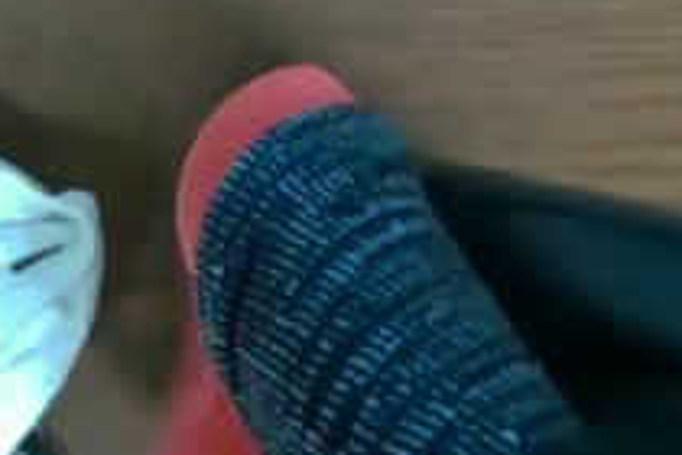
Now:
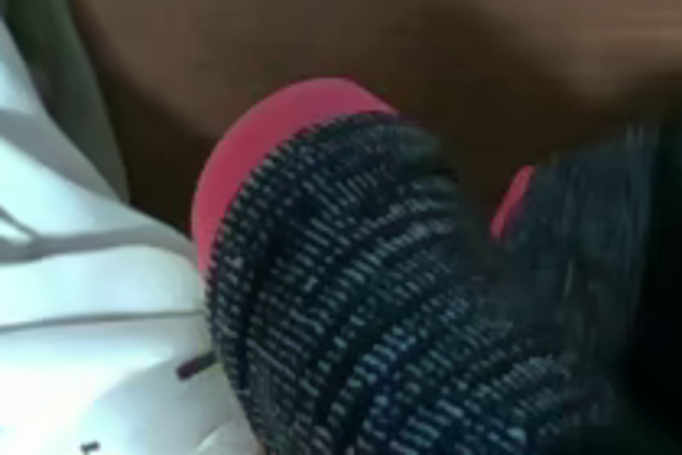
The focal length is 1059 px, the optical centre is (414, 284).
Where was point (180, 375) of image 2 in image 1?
[13, 270]
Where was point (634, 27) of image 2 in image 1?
[394, 11]
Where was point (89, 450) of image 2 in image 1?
out of view
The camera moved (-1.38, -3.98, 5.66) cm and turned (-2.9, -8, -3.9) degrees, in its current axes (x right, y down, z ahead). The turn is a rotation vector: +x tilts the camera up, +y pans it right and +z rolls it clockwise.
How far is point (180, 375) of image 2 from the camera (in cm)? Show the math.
In image 1: (13, 270)
Lens distortion: small
Without the rotation = (13, 270) rotated by (2.9, 8, 3.9) degrees = (177, 197)
Disparity in y = 197 - 375 = -178 px
Pixels from centre = 197 - 284 = -87 px
Depth = (focal length × move down - pixels from centre × move ahead) / disparity = (1059 × (-3.98) - (-87) × 5.66) / (-178) = (-4214.82 - (-492.42)) / (-178) = -3722.4 / (-178) = 20.9 cm
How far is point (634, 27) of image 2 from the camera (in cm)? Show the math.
In image 1: (394, 11)
Lens distortion: small
Without the rotation = (394, 11) rotated by (2.9, 8, 3.9) degrees = (564, -45)
Disparity in y = -45 - 27 = -72 px
Pixels from centre = -45 - 284 = -329 px
Depth = (focal length × move down - pixels from centre × move ahead) / disparity = (1059 × (-3.98) - (-329) × 5.66) / (-72) = (-4214.82 - (-1862.14)) / (-72) = -2352.68 / (-72) = 32.7 cm
